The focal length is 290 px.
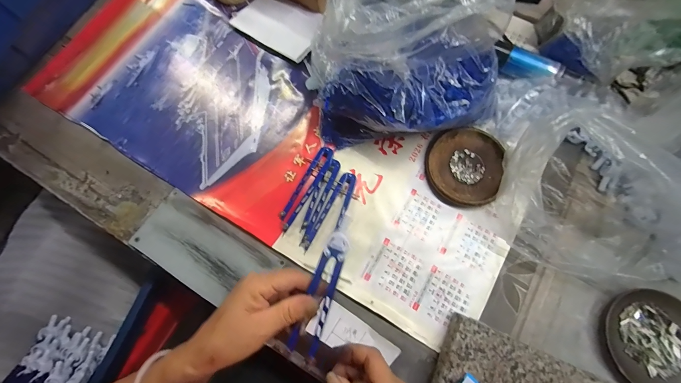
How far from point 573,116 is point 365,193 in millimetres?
250

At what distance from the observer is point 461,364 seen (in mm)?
333

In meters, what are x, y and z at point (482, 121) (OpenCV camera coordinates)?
(0.203, -0.100, 0.418)

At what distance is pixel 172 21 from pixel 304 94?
28.8cm

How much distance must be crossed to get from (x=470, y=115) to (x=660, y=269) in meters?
0.272

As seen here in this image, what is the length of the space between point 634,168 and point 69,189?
0.806m

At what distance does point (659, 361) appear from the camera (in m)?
0.348

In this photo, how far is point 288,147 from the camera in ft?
1.460

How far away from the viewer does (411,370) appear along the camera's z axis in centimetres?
35.5

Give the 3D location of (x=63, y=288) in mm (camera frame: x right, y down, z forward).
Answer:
(-582, 204, 616)

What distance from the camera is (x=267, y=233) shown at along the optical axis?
0.403 meters

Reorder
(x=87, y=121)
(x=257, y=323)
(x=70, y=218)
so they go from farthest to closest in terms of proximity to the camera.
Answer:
(x=70, y=218) > (x=87, y=121) > (x=257, y=323)

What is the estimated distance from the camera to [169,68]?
492mm

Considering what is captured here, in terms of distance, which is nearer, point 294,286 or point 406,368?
point 294,286

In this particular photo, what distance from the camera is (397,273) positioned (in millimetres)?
386

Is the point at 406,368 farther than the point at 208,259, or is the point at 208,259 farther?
the point at 208,259

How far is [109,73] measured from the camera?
0.489 metres

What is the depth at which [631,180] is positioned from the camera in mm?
394

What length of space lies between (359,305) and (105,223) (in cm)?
37.4

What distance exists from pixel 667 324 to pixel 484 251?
226 millimetres

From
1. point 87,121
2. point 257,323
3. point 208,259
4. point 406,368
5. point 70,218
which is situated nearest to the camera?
point 257,323

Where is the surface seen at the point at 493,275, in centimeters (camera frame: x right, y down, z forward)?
(20.0, 10.9, 38.3)

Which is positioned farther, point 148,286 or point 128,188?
point 148,286
